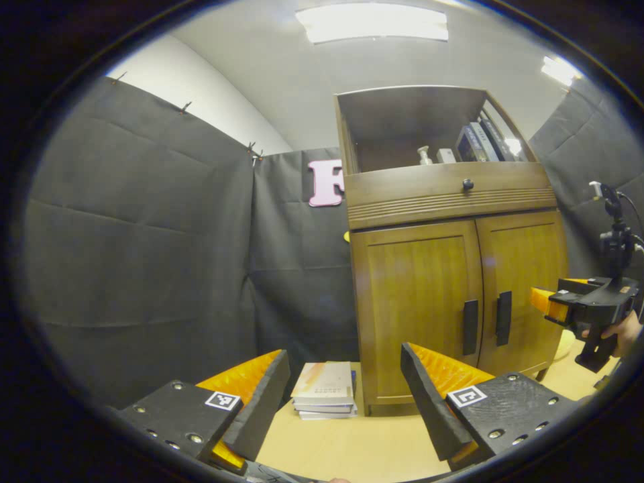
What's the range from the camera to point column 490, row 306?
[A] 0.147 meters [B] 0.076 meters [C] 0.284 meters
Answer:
[A] 0.147 meters
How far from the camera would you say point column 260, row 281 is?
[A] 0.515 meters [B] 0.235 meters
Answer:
[A] 0.515 meters
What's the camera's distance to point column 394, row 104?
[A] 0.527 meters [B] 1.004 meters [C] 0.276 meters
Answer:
[C] 0.276 meters
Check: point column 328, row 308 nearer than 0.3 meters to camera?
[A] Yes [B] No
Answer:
[B] No
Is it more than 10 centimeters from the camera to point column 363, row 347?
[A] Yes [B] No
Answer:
[A] Yes
